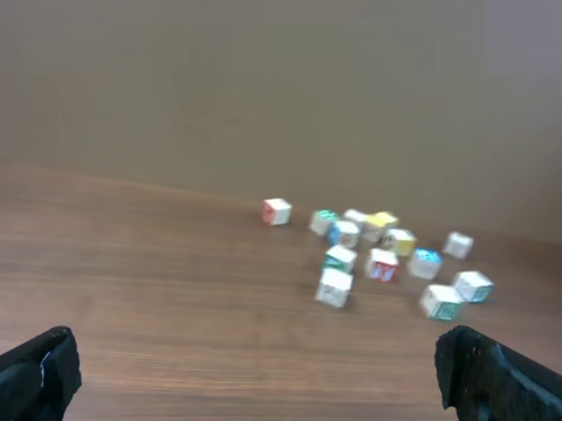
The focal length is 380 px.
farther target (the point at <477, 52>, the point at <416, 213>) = point at <416, 213>
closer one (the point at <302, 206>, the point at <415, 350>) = point at <415, 350>
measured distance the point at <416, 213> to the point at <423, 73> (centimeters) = 25
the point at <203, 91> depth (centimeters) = 56
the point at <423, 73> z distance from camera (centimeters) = 60
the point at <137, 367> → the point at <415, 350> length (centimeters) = 28
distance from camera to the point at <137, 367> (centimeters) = 31
